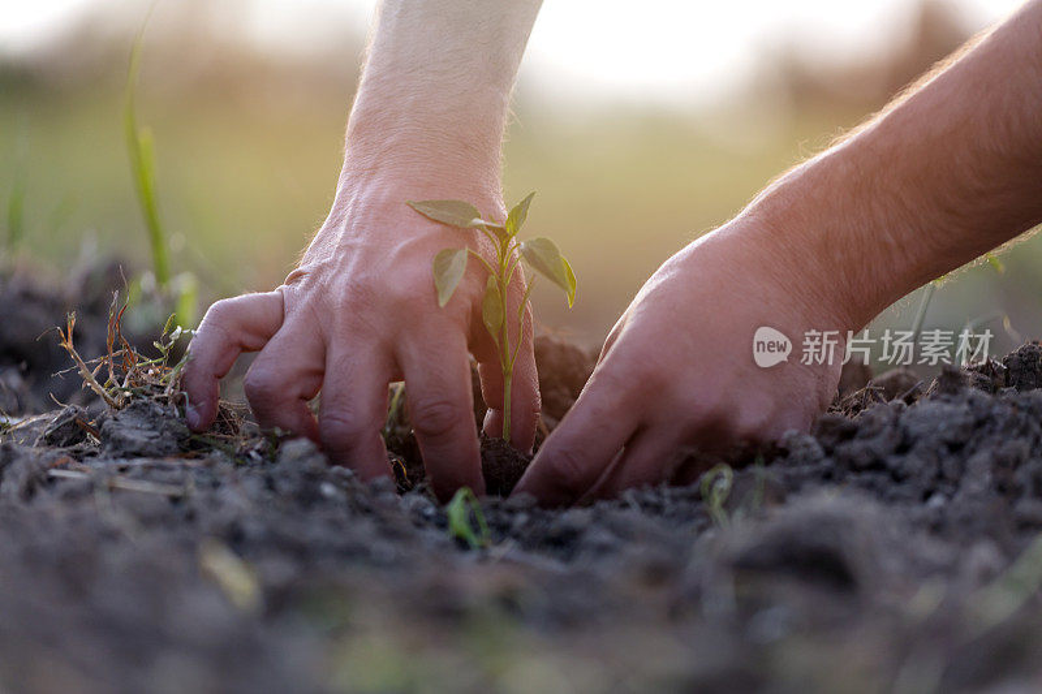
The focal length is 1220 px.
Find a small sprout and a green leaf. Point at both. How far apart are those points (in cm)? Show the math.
Small sprout: pixel (498, 274), depth ≈ 46.6 cm
Green leaf: pixel (450, 212), depth ≈ 45.6 cm
Difference in the image plane ≈ 2.9 cm
Depth difference = 46.6 - 45.6 = 1.0 cm
Distance = √(difference in the image plane² + depth difference²) = √(2.9² + 1.0²) = 3.1 cm
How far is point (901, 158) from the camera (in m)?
0.459
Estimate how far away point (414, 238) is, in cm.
46.4
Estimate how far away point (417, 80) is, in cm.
50.1
